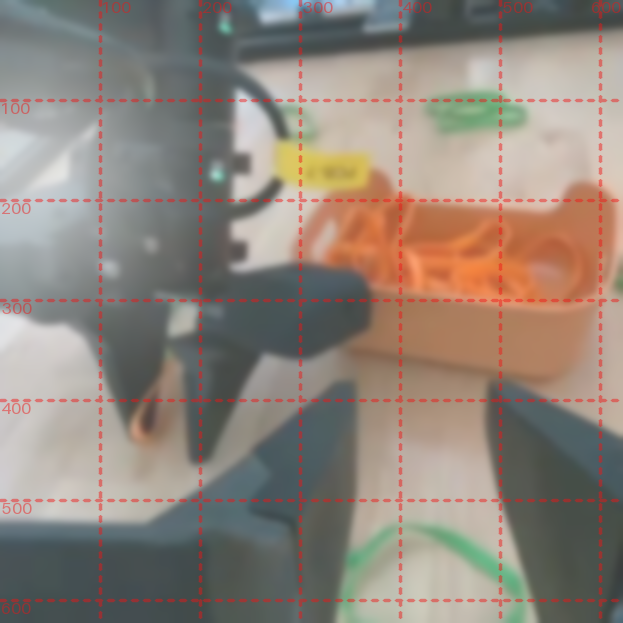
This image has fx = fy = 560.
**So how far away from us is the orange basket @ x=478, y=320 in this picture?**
~251 millimetres.

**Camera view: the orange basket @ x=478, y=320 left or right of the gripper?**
Right.

